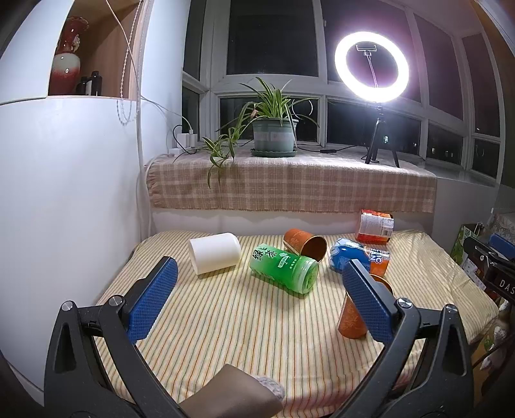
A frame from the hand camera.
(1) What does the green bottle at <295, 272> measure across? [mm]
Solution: ~56 mm
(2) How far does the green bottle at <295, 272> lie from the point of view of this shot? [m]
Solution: ~0.31 m
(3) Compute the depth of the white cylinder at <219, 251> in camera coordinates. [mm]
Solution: ~369 mm
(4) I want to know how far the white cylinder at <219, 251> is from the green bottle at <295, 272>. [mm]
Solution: ~152 mm
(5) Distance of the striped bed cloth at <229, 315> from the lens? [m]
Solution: ~0.28 m
